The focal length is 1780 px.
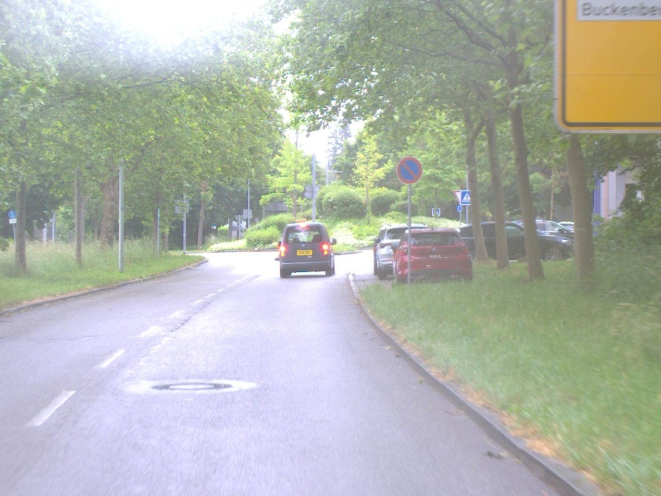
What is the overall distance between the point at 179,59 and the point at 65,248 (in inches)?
627

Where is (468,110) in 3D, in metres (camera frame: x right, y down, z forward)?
(1.19, -1.18, 15.44)

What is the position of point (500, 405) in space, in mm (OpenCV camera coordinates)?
(1342, 1233, 14152)

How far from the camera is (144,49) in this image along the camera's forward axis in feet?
169

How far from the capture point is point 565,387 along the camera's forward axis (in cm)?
1373

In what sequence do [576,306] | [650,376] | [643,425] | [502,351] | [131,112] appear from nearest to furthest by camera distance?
[643,425] → [650,376] → [502,351] → [576,306] → [131,112]

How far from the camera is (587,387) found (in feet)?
47.3

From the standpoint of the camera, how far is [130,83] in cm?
5008

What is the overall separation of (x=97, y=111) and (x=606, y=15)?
122ft

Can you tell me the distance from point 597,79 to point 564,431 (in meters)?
4.32

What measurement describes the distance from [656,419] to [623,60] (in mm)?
4685

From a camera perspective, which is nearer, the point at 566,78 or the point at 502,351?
the point at 566,78

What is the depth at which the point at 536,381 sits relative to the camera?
14835 millimetres

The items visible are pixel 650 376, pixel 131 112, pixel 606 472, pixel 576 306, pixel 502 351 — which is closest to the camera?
pixel 606 472

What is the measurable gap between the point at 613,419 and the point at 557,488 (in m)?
1.46

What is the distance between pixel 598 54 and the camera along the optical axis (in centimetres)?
1516

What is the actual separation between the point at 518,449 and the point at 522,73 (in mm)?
4290

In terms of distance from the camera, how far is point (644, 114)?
15169mm

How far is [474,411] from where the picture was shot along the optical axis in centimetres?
1473

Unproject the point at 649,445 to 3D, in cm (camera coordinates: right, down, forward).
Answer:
(187, 115, 1054)

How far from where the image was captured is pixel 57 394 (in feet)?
55.2

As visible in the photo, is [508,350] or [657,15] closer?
[657,15]

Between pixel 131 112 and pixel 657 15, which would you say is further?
pixel 131 112
